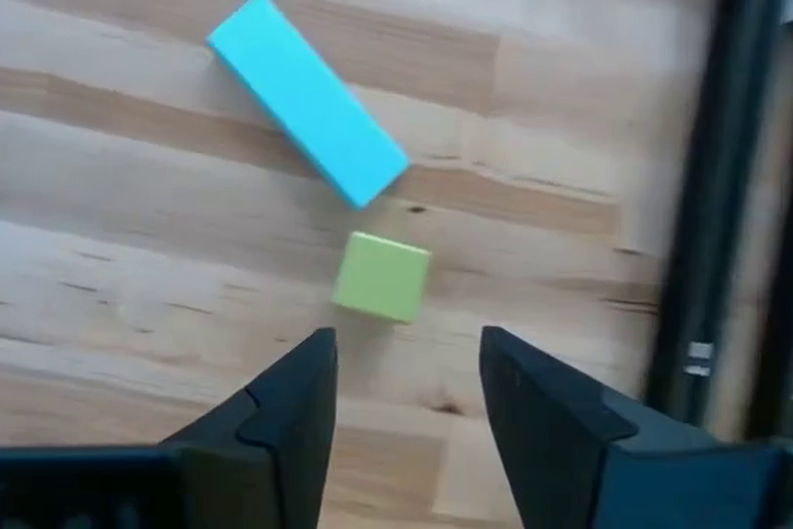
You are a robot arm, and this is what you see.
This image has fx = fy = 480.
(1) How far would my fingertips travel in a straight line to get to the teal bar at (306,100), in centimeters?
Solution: 12.5cm
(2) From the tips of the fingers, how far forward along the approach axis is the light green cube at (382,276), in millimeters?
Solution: 74mm
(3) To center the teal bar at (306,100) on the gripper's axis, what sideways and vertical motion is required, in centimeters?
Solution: 3.6cm left, 5.0cm up
